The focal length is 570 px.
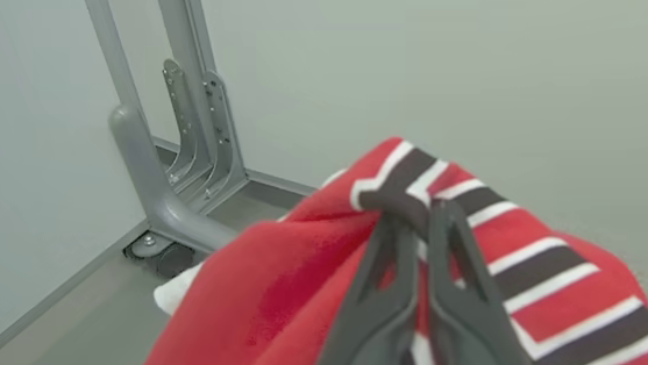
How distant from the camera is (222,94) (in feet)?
2.785

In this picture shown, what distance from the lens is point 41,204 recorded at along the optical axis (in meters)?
0.685

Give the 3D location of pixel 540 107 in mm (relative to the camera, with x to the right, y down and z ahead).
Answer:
(236, -82, 596)

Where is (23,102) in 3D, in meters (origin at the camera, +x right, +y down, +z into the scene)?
(-0.308, -0.083, 0.635)

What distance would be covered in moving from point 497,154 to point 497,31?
0.149 meters

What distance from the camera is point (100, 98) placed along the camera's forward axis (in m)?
0.714

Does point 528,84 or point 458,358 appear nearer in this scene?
point 458,358

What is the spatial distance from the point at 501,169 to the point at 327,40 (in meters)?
0.264

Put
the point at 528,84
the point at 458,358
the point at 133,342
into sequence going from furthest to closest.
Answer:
the point at 133,342
the point at 528,84
the point at 458,358

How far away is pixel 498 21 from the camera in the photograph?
57.1 centimetres

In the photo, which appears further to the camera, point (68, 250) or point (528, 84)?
point (68, 250)

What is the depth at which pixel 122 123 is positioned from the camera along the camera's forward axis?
73.6cm

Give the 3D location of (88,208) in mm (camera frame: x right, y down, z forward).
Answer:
(-283, 33, 740)

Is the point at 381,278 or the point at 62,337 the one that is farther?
the point at 62,337

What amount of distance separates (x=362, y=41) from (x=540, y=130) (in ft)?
0.766

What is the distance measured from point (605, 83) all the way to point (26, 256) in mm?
657

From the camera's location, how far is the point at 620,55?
51.9 centimetres

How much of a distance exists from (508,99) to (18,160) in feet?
1.746

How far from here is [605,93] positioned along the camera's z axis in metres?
0.547

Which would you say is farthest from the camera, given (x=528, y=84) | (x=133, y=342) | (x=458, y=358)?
(x=133, y=342)

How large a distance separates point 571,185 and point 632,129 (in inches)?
3.90

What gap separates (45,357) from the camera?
0.725 m

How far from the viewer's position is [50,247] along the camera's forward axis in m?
0.710
